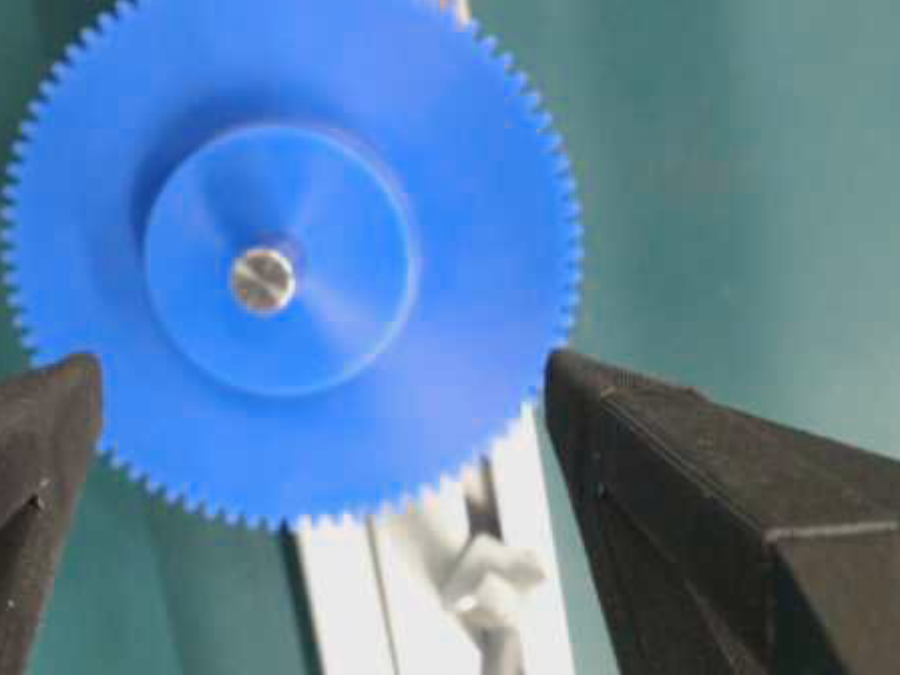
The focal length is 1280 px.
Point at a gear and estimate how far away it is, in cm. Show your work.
Location: (292, 191)
Edges: (115, 8), (468, 461)
Span in pixels = √((468 - 115)² + (461 - 8)²) = 574 px
Real span ≈ 12.2 cm
Depth = focal length · real span / span in pixels = 1280 · 12.2 / 574 = 27.2 cm
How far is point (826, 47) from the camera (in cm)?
30.4
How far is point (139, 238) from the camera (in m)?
0.274
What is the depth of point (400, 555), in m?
0.309
